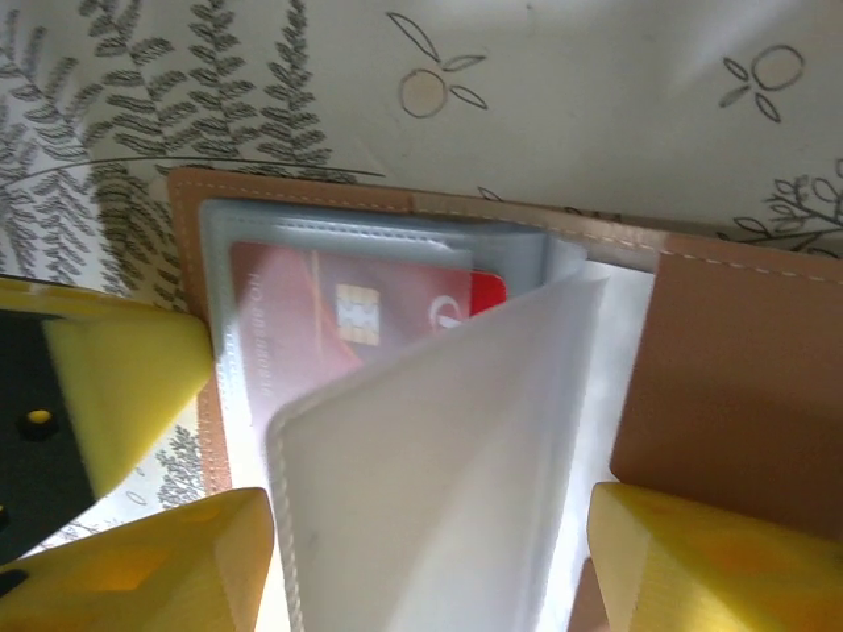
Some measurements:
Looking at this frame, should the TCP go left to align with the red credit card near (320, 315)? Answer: yes
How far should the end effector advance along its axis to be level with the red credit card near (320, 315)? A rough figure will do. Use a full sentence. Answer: The gripper's remaining advance to be level with the red credit card near (320, 315) is 2 centimeters.
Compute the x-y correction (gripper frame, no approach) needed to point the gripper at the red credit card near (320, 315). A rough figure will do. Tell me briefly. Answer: Go 2 centimeters to the left and 3 centimeters up.
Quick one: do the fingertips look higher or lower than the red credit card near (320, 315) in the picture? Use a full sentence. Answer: In the picture, the fingertips appear lower than the red credit card near (320, 315).
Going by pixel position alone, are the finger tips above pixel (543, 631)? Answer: Yes.
